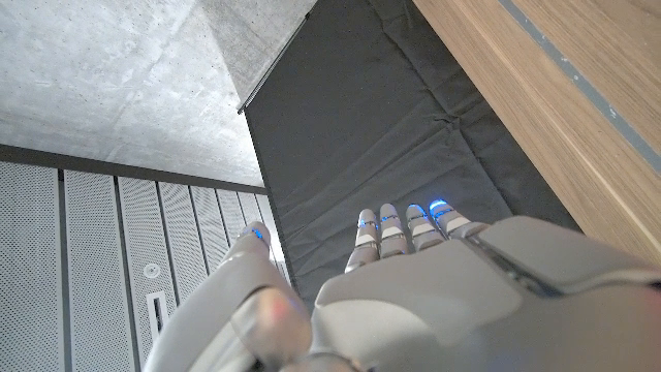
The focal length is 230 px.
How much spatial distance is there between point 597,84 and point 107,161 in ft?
6.006

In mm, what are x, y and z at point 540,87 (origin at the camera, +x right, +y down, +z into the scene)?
(298, -144, 327)

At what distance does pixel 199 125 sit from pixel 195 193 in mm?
512

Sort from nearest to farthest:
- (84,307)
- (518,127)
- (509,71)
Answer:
1. (509,71)
2. (518,127)
3. (84,307)

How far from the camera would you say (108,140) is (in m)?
1.155

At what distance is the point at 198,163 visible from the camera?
159.2cm

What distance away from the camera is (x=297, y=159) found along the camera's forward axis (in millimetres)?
1002

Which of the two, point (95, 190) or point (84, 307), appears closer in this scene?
point (84, 307)

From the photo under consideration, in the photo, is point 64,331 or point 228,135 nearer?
point 64,331

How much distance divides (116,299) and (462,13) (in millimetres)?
1543

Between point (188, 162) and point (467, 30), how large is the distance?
165.1 cm

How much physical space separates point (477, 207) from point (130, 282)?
148.5cm

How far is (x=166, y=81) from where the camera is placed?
1.035 metres

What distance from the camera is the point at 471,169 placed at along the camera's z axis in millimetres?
617

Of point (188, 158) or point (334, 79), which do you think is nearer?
point (334, 79)

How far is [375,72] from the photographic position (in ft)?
2.610

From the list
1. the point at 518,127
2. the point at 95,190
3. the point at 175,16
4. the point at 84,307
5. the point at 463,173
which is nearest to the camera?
the point at 518,127

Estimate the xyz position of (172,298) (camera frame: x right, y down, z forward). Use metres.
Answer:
(-0.845, 0.493, 1.219)

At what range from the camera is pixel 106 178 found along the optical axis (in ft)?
4.031

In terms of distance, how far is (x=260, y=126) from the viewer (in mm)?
1177

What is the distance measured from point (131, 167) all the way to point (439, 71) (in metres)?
1.654

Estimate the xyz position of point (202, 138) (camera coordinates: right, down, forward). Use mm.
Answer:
(-793, -331, 1412)

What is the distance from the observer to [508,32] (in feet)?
1.076
